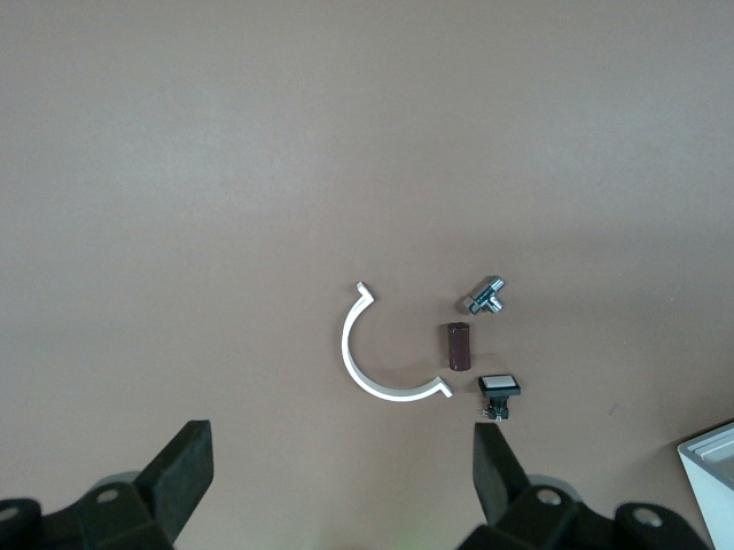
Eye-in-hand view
> Depth estimate for the brown block located at (461, 345), please.
A: 535.5 cm
B: 59.2 cm
C: 123.4 cm
D: 257.0 cm
B: 59.2 cm
> depth of the spot at pixel (268, 368)
A: 38.3 cm
B: 23.6 cm
C: 14.6 cm
D: 62.0 cm
D: 62.0 cm
> how far away is the small metal fitting located at (487, 296) from the brown block located at (461, 345)
A: 5.0 cm
B: 7.4 cm
B: 7.4 cm
> Along the viewing direction, how far away is the spot at pixel (446, 325)?
A: 466.5 cm
B: 120.6 cm
C: 237.2 cm
D: 61.3 cm
D: 61.3 cm
> Distance of the white-capped switch located at (499, 390) from the lens?
A: 111.7 cm
B: 32.1 cm
C: 59.9 cm
C: 59.9 cm
> How far is the white curved clip located at (362, 379) from me, looking through this camera?
A: 283.0 cm
B: 131.5 cm
C: 28.4 cm
D: 61.1 cm
D: 61.1 cm
> Let me know the depth of the small metal fitting located at (487, 296).
A: 12.8 cm
B: 21.2 cm
C: 35.3 cm
D: 58.8 cm
D: 58.8 cm
